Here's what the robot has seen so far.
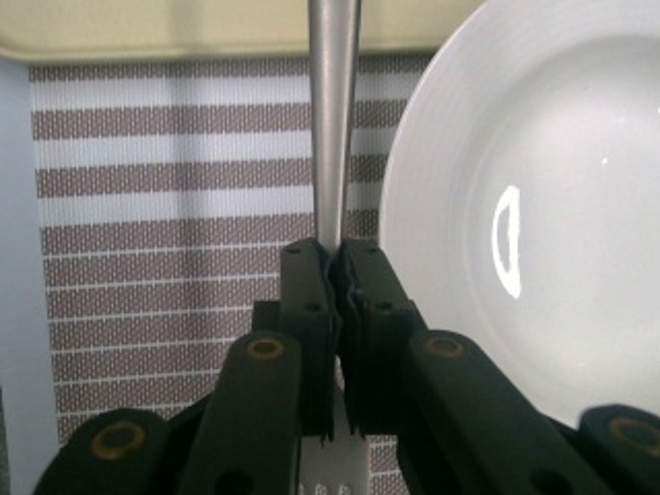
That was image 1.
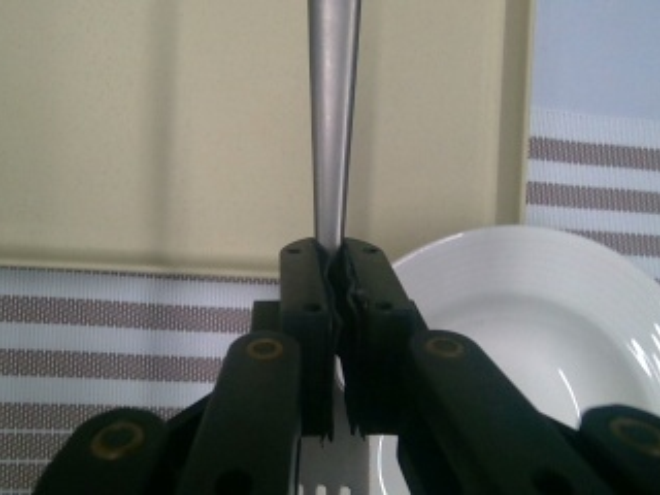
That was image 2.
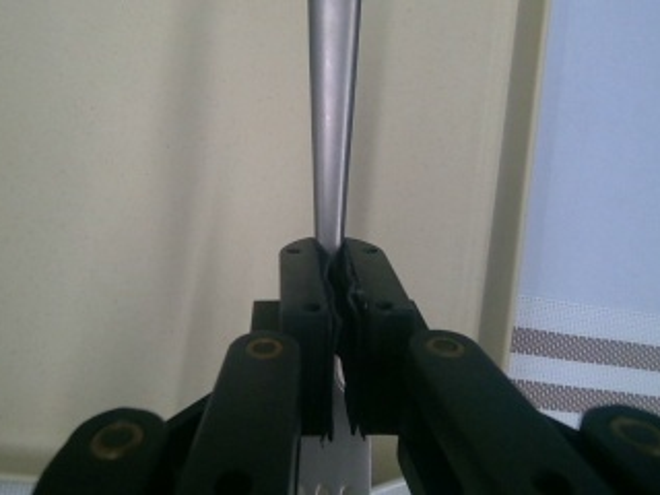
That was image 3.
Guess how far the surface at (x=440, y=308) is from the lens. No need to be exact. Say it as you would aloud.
Nineteen centimetres

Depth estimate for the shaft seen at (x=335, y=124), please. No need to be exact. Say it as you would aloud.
Nine centimetres

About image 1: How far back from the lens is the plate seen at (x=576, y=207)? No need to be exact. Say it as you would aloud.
Twenty centimetres

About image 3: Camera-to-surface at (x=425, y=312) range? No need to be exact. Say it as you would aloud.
Nineteen centimetres

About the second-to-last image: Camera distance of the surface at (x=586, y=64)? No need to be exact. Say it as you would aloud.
Twenty-four centimetres

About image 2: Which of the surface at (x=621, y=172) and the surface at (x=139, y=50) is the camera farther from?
The surface at (x=621, y=172)

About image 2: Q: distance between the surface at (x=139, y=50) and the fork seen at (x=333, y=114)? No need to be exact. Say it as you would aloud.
Fourteen centimetres

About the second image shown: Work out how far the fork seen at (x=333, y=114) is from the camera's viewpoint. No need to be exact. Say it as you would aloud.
Eight centimetres

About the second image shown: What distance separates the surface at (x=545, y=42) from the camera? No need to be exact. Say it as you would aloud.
Twenty-three centimetres

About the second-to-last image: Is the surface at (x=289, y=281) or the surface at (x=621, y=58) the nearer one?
The surface at (x=289, y=281)

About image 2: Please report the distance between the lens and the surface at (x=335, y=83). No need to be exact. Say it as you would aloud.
Eight centimetres

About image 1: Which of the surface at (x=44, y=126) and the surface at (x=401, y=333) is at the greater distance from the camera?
The surface at (x=44, y=126)

